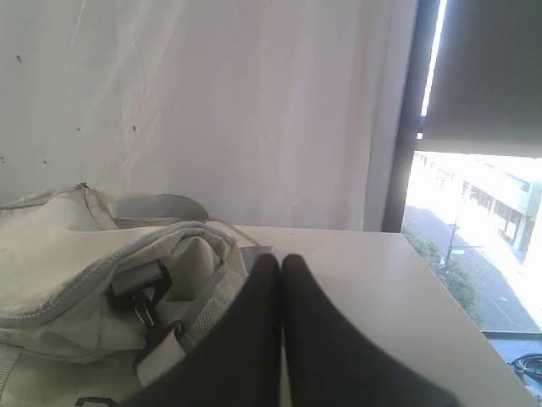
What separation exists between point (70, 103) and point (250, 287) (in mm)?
705

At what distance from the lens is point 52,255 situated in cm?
35.4

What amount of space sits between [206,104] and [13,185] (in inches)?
14.97

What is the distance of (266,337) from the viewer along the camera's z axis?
7.8 centimetres

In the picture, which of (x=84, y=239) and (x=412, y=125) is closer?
(x=84, y=239)

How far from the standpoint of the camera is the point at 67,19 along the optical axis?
659 mm

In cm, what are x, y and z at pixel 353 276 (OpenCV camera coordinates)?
(11.8, 12.9, 58.8)

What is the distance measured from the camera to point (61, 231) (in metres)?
0.37

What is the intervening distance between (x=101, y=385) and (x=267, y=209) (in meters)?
0.45

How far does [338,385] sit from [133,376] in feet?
1.17

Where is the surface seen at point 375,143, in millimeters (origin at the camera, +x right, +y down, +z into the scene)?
(194, -76, 767)

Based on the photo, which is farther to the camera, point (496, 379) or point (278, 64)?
point (278, 64)

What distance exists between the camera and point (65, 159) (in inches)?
28.89

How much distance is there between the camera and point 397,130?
769mm

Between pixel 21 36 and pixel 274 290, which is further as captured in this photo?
pixel 21 36

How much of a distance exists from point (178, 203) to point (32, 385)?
0.34 metres

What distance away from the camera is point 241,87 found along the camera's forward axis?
2.282ft

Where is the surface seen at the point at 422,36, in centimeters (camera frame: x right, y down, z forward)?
(26.0, -25.5, 71.8)

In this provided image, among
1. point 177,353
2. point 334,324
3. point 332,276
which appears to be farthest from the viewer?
point 332,276

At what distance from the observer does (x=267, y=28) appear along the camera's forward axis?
0.67 m

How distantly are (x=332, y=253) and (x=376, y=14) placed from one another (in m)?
0.39

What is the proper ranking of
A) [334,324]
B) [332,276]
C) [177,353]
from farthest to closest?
[332,276], [177,353], [334,324]

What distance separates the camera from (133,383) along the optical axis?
36.0 centimetres
